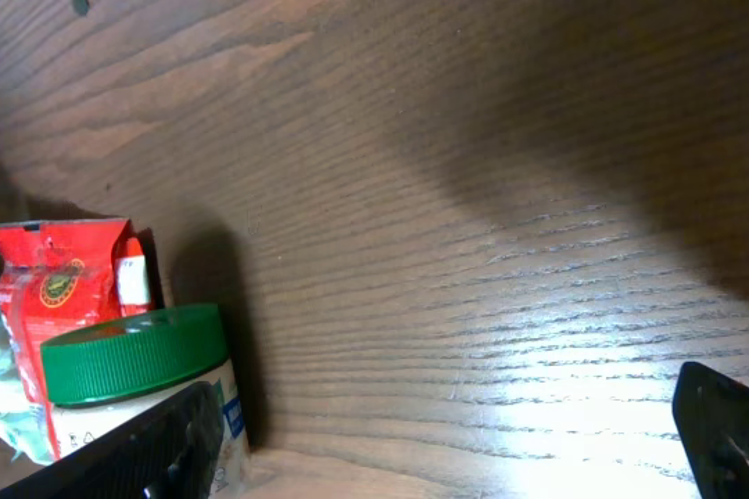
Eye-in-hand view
Prompt: How far would my fingertips travel in a straight line to get to the jar? In mm, please.
Response: Close to 137 mm.

